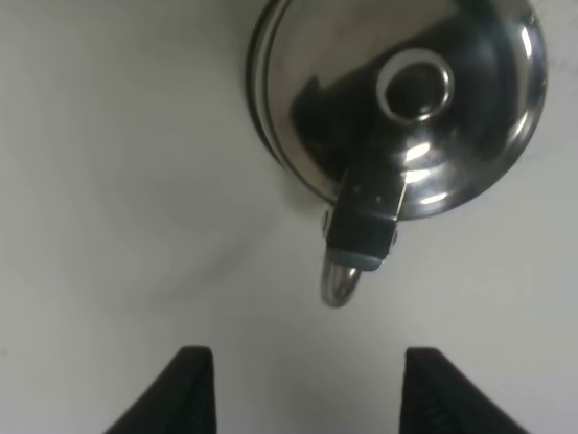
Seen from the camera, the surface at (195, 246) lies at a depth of 25.1 cm.
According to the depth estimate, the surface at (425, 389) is 10.3 cm from the camera.
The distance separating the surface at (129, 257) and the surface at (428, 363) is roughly 16.6 cm.
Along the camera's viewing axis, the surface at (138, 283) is 25.3 cm out.
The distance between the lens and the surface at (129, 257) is 25.1 cm.
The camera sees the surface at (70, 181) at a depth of 24.8 cm.
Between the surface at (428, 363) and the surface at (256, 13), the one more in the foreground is the surface at (428, 363).
